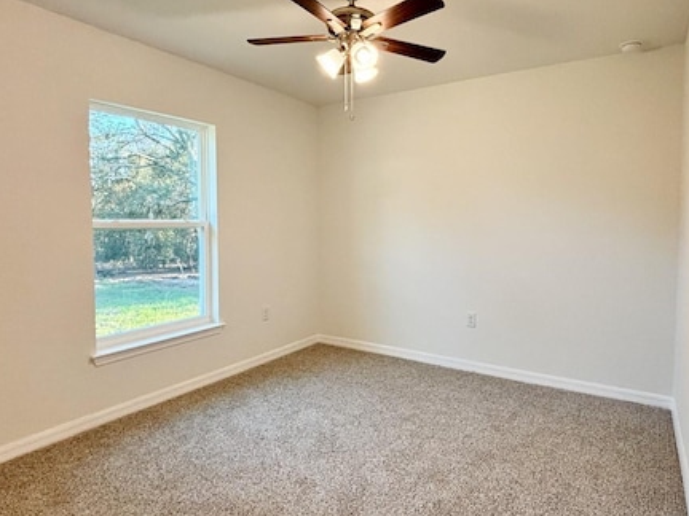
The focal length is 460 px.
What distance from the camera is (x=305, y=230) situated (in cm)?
456

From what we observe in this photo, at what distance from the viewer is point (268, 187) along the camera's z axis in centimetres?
412

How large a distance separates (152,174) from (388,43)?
2.00m

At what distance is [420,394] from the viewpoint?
3346 millimetres

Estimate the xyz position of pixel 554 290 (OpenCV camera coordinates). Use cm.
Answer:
(161, 25, 339)

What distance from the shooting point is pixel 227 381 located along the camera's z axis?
373cm

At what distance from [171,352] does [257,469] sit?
134 centimetres

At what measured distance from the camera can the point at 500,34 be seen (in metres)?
2.77

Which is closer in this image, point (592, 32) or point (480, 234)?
point (592, 32)

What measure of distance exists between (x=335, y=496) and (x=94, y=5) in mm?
2847

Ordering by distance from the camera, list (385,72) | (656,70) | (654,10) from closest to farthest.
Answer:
(654,10), (656,70), (385,72)

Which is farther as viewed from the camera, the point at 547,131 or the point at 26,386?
the point at 547,131

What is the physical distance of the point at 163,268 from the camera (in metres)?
3.48

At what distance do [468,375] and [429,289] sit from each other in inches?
31.3

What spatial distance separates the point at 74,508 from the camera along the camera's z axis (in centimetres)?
213

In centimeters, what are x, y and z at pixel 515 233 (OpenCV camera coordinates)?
(136, -20, 352)

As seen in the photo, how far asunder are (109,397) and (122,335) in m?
0.41

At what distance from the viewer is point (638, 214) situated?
3.01 meters

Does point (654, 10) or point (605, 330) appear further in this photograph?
point (605, 330)

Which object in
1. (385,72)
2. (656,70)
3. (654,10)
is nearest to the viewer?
(654,10)

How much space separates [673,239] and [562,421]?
142cm

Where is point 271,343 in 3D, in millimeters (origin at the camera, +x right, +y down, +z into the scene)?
(-644, 776, 4258)

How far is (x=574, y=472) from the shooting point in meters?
2.27
